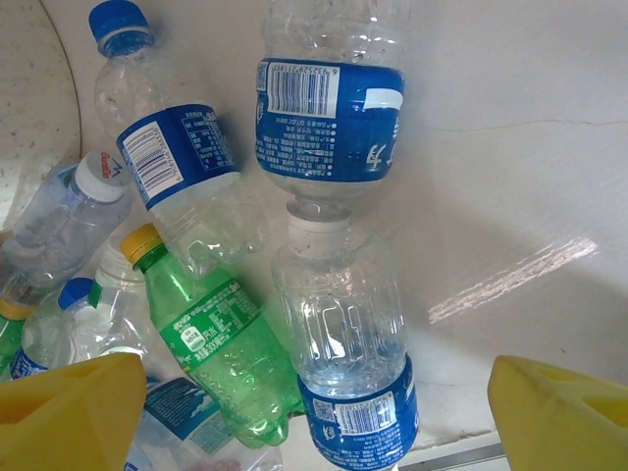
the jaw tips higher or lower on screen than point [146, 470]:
higher
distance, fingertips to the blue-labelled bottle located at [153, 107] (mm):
165
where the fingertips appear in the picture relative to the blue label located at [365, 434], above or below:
above
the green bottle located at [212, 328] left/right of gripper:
left
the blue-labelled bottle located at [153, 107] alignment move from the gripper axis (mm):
left 84, then up 43
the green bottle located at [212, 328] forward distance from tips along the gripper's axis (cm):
10.9
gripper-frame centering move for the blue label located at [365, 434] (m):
right 0.025, then down 0.101
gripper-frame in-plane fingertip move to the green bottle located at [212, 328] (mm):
left 61, then down 79
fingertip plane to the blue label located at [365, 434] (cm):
5.7
